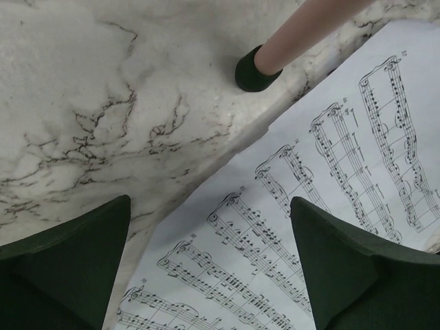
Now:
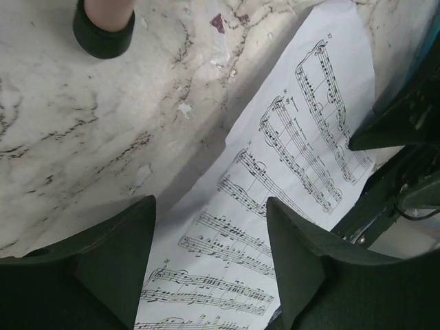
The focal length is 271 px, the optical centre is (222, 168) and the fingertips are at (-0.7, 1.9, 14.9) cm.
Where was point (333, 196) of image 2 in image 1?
[393, 238]
